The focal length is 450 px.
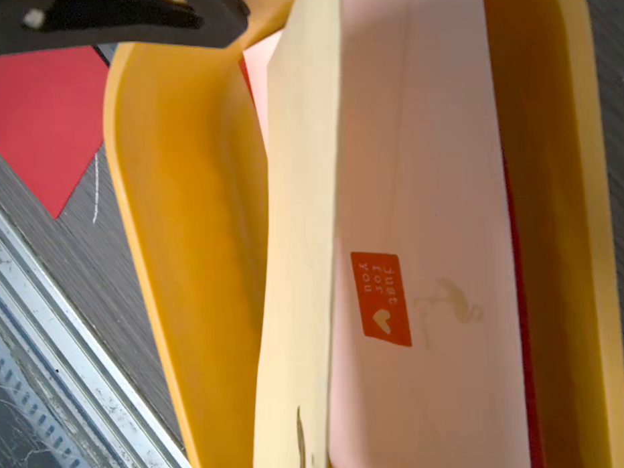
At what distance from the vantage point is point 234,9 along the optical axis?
0.144 m

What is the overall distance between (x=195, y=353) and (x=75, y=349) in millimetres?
194

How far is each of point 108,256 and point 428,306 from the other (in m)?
0.232

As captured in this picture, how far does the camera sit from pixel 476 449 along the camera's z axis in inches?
6.35

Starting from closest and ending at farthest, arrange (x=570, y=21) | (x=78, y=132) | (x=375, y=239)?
(x=570, y=21)
(x=375, y=239)
(x=78, y=132)

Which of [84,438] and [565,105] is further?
[84,438]

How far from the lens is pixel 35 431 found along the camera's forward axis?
399 mm

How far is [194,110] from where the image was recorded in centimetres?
21.1

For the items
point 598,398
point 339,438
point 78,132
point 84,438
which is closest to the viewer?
point 598,398

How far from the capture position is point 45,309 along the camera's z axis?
0.354 metres

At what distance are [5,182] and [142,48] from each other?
24.6 centimetres

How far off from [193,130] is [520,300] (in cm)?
15.5

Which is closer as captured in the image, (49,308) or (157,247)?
(157,247)

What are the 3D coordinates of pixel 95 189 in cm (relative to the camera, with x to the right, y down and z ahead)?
(-14.0, -2.6, 30.3)

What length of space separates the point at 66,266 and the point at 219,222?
17.2cm

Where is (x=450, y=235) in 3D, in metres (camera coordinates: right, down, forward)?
(0.048, 0.001, 0.152)

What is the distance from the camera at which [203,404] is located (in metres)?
0.204

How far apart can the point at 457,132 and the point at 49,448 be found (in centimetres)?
42.6

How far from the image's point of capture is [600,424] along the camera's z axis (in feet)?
0.431

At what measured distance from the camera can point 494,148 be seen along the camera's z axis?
0.133 meters

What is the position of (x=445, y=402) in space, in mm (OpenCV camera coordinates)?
(52, 61, 169)

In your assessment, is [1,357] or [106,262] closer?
[106,262]

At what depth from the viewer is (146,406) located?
1.078 feet
